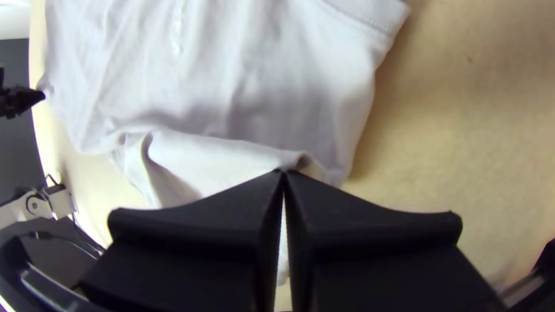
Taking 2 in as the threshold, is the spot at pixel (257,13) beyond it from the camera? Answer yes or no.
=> yes
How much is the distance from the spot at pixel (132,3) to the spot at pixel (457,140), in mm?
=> 280 mm
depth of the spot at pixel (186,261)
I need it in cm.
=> 4.0 cm
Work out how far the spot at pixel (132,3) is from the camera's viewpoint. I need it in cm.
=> 17.5 cm
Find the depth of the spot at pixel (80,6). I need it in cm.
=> 22.1 cm
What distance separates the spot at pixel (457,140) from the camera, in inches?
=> 4.7 in
